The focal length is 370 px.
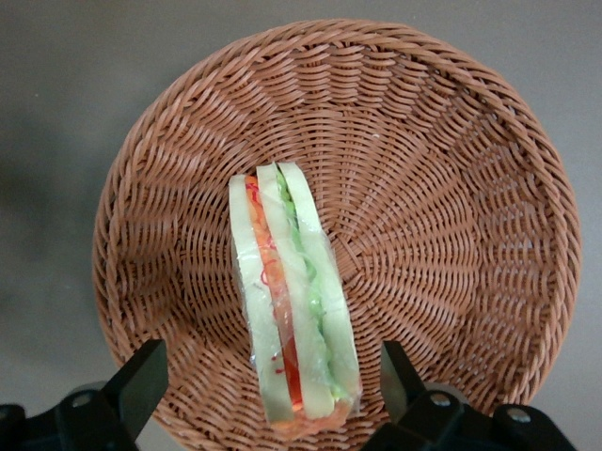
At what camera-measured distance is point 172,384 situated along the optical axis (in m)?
0.236

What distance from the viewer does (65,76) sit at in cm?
25.3

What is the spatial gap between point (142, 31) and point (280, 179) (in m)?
0.146

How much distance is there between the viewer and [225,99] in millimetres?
221

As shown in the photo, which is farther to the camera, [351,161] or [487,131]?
[351,161]

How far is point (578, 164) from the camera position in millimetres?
268

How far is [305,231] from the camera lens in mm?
205

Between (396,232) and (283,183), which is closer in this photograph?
(283,183)

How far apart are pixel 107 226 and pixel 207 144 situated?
8.0 centimetres

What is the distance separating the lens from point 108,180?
210 millimetres

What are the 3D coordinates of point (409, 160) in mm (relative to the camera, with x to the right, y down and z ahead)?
(73, -48, 250)

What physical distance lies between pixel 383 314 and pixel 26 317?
10.39 inches

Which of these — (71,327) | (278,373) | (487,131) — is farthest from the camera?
(71,327)

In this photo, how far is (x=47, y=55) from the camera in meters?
0.251

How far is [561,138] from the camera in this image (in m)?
0.266

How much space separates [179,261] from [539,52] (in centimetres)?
29.7

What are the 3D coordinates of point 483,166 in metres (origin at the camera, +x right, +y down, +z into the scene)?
(0.118, -0.042, 0.239)

